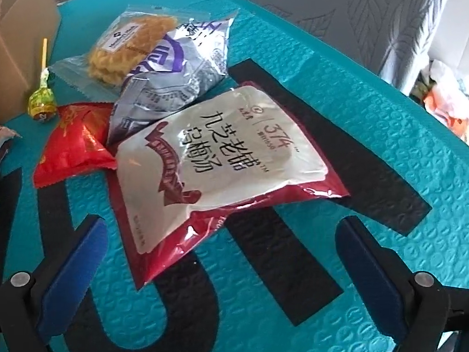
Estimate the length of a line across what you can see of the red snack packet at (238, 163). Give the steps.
Physical size ~ 10.6 cm
Endpoints: (116, 219), (306, 133)
Apparent size = sqrt((306 - 116)**2 + (219 - 133)**2) = 209 px
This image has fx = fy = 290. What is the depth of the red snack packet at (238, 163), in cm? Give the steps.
Distance from the camera = focal length * physical size / apparent size = 290 * 10.6 / 209 = 14.7 cm
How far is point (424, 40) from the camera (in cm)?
28.6
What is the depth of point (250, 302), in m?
0.11
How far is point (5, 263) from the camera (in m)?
0.13
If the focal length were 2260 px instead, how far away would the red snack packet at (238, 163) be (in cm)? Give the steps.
Distance from the camera = focal length * physical size / apparent size = 2260 * 10.6 / 209 = 114.6 cm
